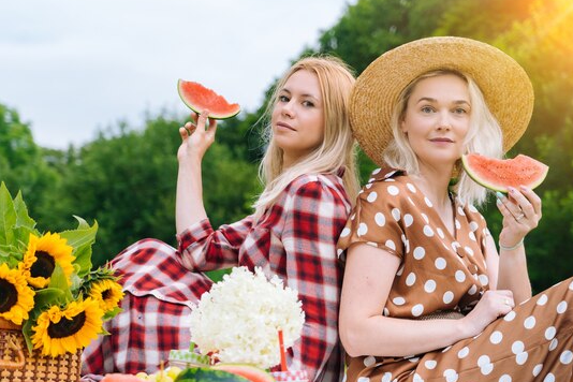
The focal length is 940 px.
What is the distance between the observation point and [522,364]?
13.3 feet

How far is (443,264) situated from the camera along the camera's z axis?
4.46m

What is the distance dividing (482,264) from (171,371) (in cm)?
190

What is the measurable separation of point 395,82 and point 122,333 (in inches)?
77.4

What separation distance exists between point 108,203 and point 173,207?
2410 mm

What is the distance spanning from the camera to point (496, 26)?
28.6 m

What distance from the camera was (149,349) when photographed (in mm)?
4870

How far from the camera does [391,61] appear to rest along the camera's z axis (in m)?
5.03

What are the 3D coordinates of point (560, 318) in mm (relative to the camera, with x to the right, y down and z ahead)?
(1161, 539, 3990)

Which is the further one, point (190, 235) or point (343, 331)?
point (190, 235)

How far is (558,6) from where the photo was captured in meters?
24.6

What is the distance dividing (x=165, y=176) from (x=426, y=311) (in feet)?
96.2

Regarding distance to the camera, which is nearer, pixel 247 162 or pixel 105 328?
pixel 105 328

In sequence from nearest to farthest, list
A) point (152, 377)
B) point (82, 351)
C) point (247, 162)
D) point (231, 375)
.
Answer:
1. point (231, 375)
2. point (152, 377)
3. point (82, 351)
4. point (247, 162)

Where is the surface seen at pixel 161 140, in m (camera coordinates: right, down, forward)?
(-4.54, -1.85, 34.19)

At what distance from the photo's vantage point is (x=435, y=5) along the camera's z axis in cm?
3041

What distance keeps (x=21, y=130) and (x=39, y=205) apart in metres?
8.55

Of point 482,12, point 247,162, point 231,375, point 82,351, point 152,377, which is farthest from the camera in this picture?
point 247,162

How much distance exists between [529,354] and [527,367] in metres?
0.06

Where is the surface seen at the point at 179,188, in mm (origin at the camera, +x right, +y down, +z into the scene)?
(-628, -16, 5541)

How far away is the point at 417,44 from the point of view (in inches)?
194

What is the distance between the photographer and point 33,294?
4211 millimetres

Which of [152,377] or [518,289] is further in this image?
[518,289]
